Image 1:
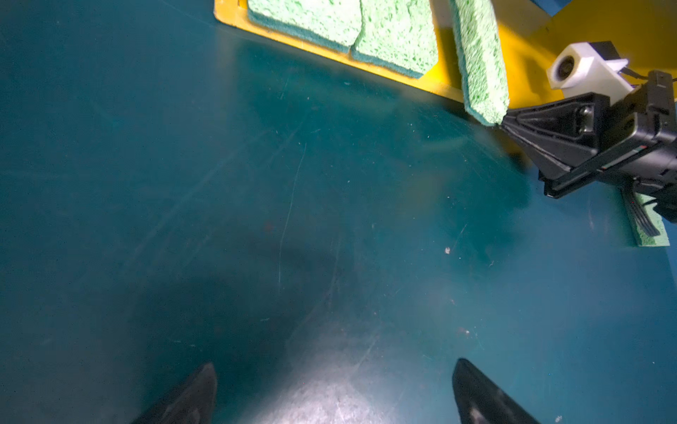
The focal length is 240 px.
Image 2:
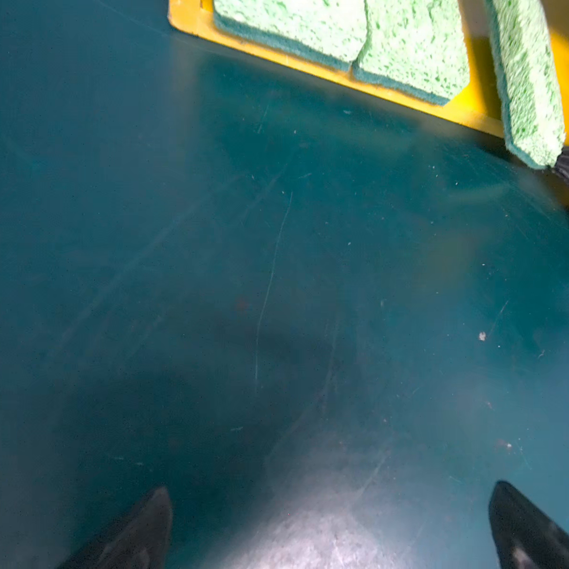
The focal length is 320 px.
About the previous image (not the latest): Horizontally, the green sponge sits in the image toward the right.
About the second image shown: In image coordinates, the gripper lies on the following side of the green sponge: left.
